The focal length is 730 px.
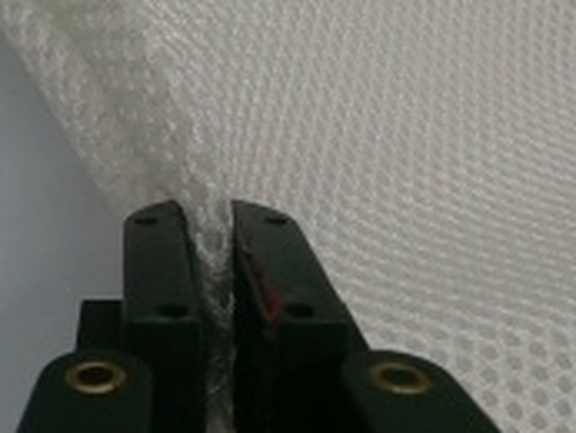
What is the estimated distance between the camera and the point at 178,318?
7.9cm

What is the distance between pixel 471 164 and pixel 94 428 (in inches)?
5.83

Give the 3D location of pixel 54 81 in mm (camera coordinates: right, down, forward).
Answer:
(-43, -25, 129)

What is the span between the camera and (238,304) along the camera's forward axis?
0.095 m

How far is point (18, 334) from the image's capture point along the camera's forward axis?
14.1cm

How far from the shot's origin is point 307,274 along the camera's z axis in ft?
0.304

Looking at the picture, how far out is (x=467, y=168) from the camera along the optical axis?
194mm

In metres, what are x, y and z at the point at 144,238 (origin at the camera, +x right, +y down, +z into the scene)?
(-0.019, 0.003, 0.095)

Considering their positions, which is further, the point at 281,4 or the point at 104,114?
the point at 281,4

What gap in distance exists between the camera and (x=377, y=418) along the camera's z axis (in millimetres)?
71

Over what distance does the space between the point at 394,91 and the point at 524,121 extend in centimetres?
3.6

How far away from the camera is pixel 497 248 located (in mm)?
184

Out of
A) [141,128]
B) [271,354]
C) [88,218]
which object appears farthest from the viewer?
[88,218]

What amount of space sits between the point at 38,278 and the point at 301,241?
72 mm

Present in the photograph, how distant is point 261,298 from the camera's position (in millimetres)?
88

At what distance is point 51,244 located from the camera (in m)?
0.153

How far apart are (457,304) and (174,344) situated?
0.105 m

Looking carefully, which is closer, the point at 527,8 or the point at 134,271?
the point at 134,271

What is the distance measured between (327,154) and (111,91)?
2.71 inches

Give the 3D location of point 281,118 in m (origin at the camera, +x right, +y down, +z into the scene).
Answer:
(-0.002, -0.024, 0.179)

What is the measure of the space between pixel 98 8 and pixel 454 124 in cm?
10.6

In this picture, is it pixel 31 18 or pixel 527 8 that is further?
pixel 527 8

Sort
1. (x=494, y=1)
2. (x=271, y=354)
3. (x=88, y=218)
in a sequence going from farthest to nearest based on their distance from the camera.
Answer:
(x=494, y=1) → (x=88, y=218) → (x=271, y=354)
